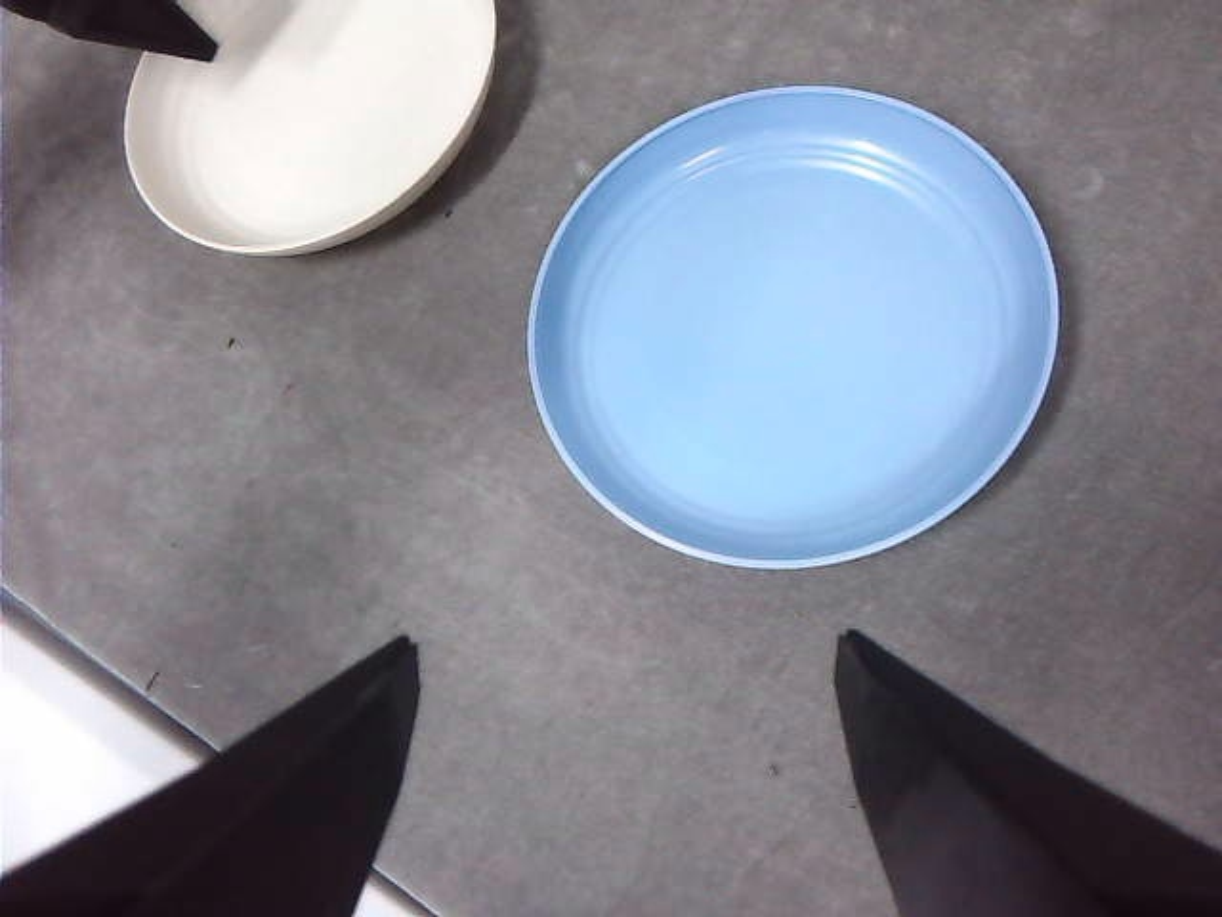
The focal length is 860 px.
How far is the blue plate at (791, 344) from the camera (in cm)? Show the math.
Actual size: about 19.9 cm
Opposite edges: (529, 326), (1056, 326)
Size in pixels = 1056 - 529 = 527 px
Depth = focal length * actual size / size in pixels = 860 * 19.9 / 527 = 32.5 cm
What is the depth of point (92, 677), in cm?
37.9
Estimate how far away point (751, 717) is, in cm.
31.6
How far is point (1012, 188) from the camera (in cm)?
32.4
